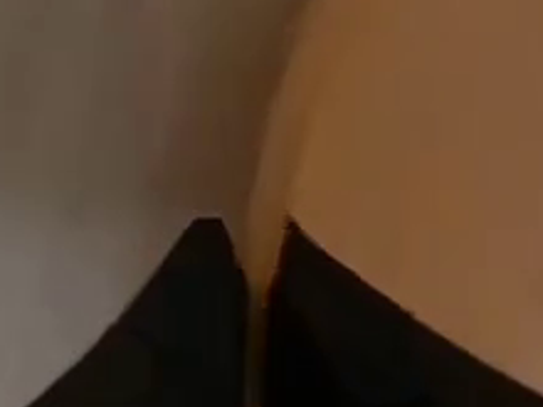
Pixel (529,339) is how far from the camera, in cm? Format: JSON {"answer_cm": 14.6}
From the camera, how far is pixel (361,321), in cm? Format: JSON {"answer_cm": 7.7}
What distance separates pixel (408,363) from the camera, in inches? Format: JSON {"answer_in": 2.7}
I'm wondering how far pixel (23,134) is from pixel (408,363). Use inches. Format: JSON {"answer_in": 2.3}
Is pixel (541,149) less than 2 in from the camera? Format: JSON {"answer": false}
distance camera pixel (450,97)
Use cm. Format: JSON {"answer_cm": 12.4}
